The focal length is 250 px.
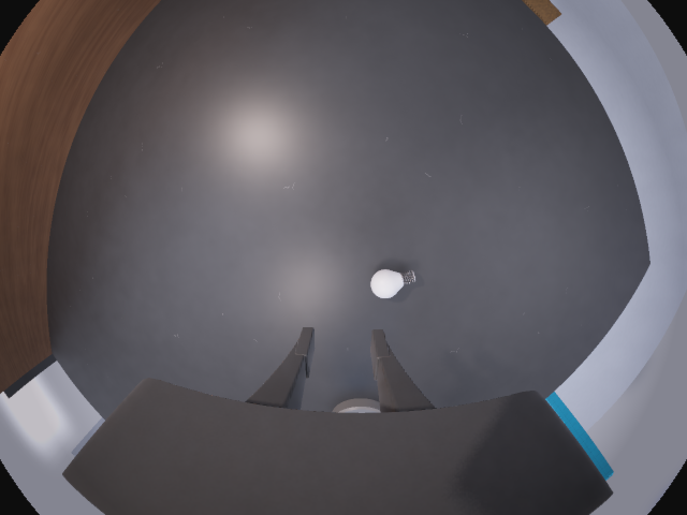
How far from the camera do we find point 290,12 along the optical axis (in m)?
0.195

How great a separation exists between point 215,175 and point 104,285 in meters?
0.336

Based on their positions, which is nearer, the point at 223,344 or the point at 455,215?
the point at 455,215

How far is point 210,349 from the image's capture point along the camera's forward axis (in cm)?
31.8

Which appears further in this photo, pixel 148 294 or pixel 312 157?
pixel 148 294

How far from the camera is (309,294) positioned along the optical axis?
285 mm

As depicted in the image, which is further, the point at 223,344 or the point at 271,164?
the point at 223,344

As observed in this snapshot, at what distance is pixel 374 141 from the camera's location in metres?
0.238

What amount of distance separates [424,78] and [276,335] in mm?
358

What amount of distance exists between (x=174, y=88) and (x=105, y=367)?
648mm

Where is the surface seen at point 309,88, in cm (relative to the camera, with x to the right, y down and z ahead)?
(-3.7, -18.4, 22.5)

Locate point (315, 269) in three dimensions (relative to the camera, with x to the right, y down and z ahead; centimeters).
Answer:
(-3.2, 1.4, 27.7)

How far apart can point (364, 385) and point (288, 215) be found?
0.823ft

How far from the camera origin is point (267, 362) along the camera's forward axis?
316 mm

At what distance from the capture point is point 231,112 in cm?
23.4

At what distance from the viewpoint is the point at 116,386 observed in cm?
39.1

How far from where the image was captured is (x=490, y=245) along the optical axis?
0.259m
